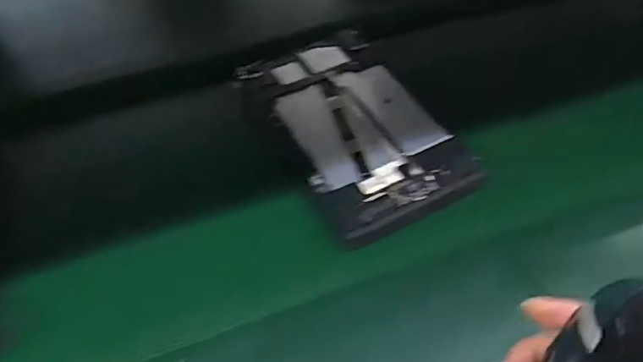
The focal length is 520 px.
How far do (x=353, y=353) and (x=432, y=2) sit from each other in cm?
54.6

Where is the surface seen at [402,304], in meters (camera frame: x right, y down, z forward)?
(0.064, 0.097, 0.411)

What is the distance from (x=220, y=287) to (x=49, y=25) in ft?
1.728

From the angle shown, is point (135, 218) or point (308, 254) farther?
point (135, 218)

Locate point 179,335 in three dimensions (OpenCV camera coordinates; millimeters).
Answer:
(-110, 120, 406)

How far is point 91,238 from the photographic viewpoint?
24.42 inches

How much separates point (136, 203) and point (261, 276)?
0.290 metres

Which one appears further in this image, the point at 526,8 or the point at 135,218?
the point at 526,8

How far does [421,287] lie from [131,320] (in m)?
0.233

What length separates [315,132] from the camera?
1.705 ft

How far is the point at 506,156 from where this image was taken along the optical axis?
479 mm

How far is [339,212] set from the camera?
18.06 inches

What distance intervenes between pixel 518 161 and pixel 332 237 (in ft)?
0.608

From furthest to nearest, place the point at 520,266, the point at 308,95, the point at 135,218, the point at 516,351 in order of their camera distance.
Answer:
the point at 135,218 > the point at 308,95 > the point at 520,266 > the point at 516,351

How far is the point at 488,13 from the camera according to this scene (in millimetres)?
761

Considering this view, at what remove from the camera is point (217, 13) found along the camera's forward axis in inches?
35.69

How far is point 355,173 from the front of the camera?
1.563 ft

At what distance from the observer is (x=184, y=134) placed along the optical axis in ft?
2.124

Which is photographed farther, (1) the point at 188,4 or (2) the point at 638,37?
(1) the point at 188,4

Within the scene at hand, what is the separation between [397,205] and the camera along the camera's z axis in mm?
455

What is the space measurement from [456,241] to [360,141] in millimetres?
136

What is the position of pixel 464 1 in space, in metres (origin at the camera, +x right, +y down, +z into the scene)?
(0.207, -0.262, 0.761)

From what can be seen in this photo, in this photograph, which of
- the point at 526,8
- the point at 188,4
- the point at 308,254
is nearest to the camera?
the point at 308,254
